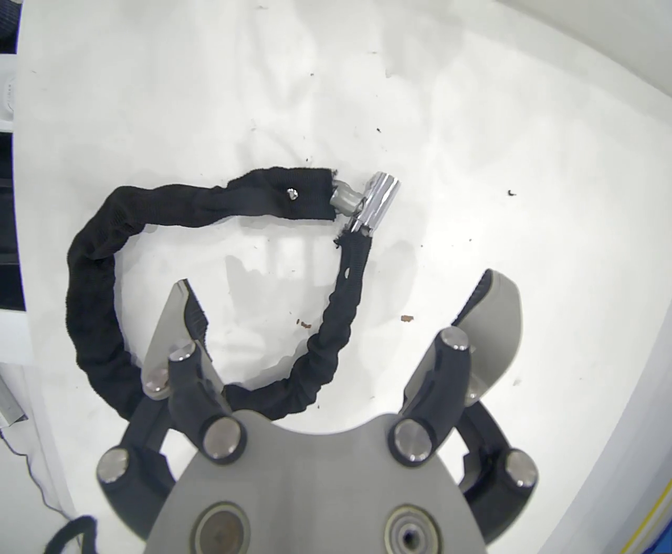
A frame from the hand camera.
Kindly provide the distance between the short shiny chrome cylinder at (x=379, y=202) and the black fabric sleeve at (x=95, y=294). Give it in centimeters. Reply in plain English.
Straight line: 18.7 cm.
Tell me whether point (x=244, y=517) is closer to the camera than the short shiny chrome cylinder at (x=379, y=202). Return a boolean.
True
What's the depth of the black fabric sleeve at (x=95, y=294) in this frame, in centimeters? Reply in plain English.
Looks like 15.1 cm.
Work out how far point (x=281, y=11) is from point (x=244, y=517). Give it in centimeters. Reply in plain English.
About 22.7 cm apart.
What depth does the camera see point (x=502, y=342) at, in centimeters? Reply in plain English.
8.2 cm, roughly.
